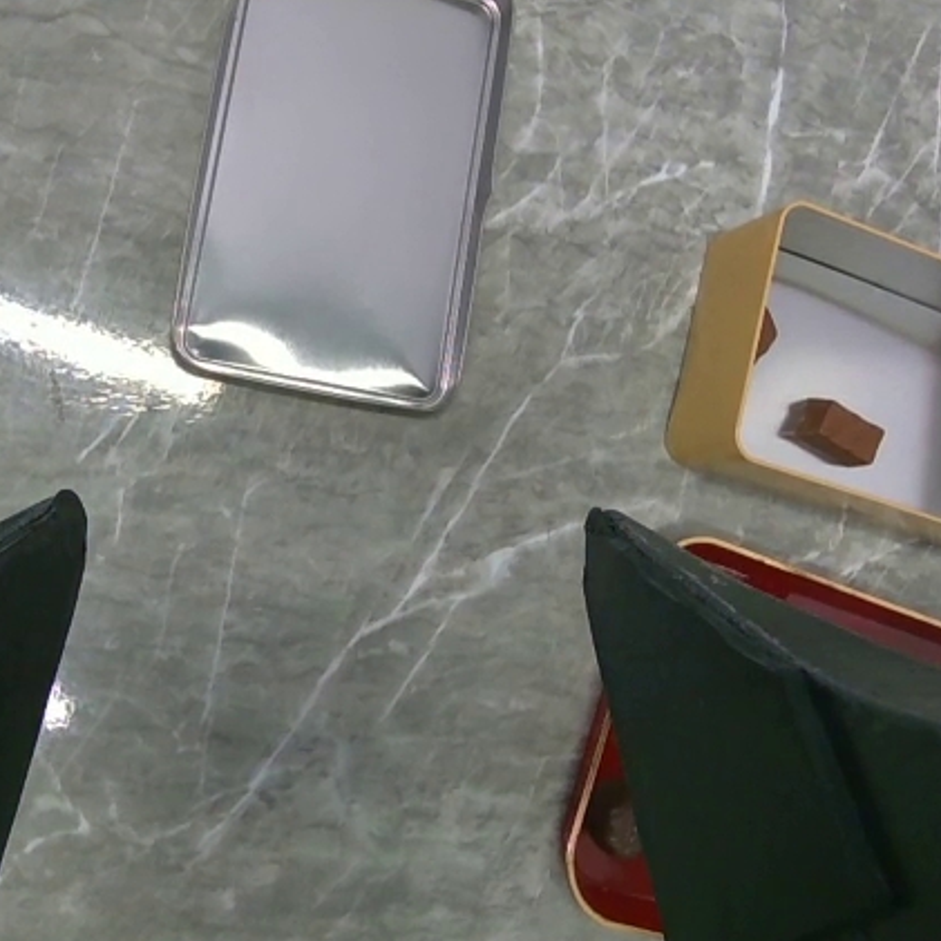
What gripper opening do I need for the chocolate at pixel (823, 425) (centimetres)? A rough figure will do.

3 cm.

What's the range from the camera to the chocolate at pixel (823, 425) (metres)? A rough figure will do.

0.40 m.

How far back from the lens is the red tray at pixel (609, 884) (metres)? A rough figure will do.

0.37 m.

